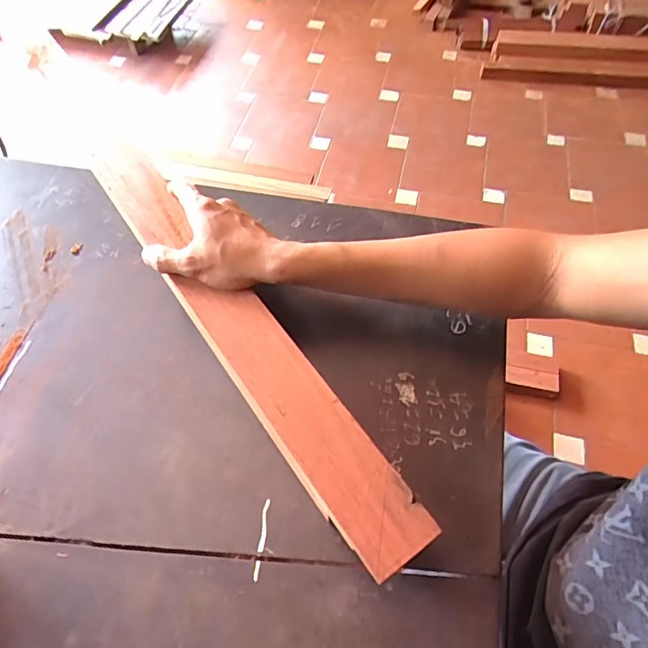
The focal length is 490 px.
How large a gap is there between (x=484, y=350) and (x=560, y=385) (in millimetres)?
1022

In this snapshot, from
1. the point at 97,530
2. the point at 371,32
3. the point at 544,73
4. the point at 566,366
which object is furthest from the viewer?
the point at 544,73

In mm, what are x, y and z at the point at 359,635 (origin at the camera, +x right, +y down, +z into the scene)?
(25, 221, 347)

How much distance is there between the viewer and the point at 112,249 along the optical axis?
54.1cm

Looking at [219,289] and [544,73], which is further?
[544,73]

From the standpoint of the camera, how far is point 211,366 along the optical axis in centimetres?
46.6

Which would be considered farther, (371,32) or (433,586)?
(371,32)

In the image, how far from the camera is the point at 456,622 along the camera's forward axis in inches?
13.87

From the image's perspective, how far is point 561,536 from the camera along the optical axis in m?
0.45

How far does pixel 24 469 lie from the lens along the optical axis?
414 millimetres

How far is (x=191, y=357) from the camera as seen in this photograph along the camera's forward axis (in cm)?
46.8

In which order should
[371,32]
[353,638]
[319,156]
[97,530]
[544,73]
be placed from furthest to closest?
[544,73] → [371,32] → [319,156] → [97,530] → [353,638]

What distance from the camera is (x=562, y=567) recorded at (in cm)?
39.0

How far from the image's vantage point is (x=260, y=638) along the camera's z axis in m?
0.34

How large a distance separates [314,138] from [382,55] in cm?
67.1

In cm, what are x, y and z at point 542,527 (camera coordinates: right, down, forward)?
(21.9, 20.3, 49.0)

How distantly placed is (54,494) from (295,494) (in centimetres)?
19.9

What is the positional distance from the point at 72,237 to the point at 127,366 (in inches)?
7.40

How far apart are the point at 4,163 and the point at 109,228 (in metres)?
0.20

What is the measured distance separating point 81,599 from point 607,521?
386 millimetres

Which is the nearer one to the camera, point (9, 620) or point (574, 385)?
point (9, 620)

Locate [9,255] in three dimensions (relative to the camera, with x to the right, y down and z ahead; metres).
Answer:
(-0.346, -0.075, 0.539)

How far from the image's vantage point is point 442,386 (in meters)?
0.45
